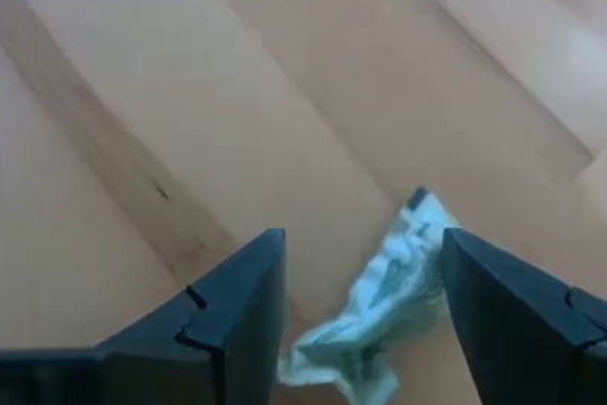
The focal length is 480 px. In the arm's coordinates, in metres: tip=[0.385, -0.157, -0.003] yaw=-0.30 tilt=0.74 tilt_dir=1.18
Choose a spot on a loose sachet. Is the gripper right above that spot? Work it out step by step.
Loose sachet: pixel (376, 296)
Where the gripper would land: (377, 255)
Gap right in the image ≈ -0.001 m
Gap up in the image ≈ -0.010 m
Image right, in the arm's axes = (cos(yaw), sin(yaw)) = (cos(-0.30), sin(-0.30)) = (0.955, -0.296)
Image up, in the arm's axes = (-sin(yaw), cos(yaw)) = (0.296, 0.955)
Move = gap right × image right + gap up × image up = -0.001 × (0.955, -0.296) + (-0.010) × (0.296, 0.955) = (-0.004, -0.009) m
New position = tip + move = (0.385, -0.157) + (-0.004, -0.009) = (0.381, -0.166) m
Length of the move = √((-0.004)² + (-0.009)²) = 0.010 m
Lined up (within 0.02 m)? 0.010 < 0.02, so yes
